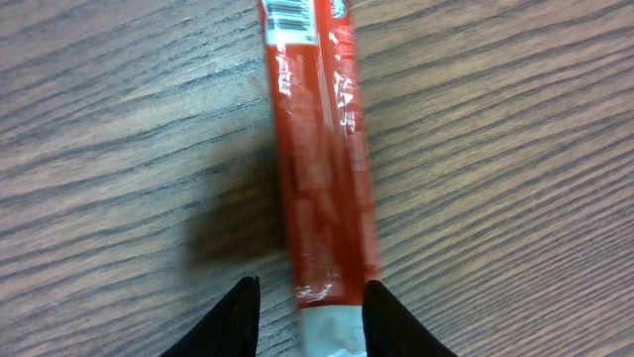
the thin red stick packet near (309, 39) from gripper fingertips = 8 cm
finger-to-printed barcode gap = 8 cm
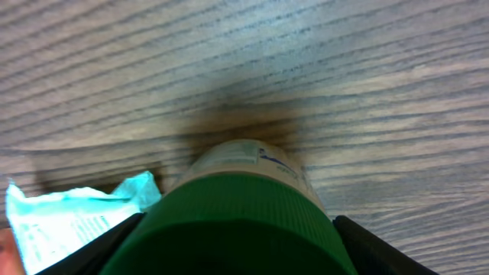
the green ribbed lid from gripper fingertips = 4 cm
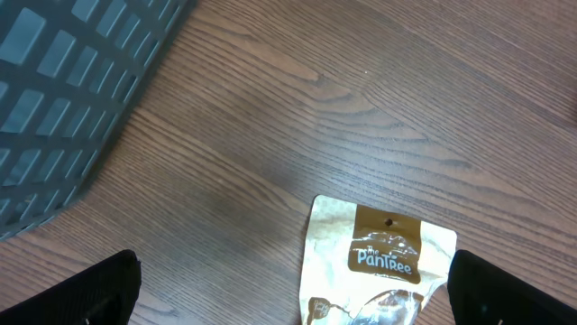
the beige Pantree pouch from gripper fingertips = 21 cm
